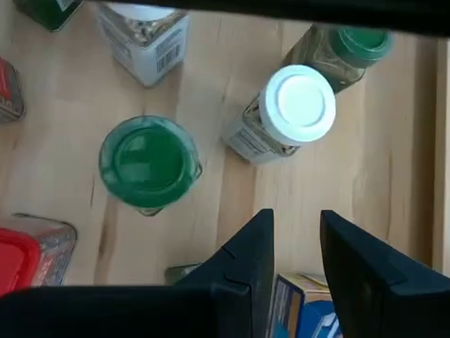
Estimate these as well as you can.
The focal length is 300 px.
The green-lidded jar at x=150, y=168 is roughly 4.4 cm across.
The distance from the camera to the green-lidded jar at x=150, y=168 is 14.2 cm.
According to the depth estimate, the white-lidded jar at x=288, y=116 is 16.9 cm from the camera.
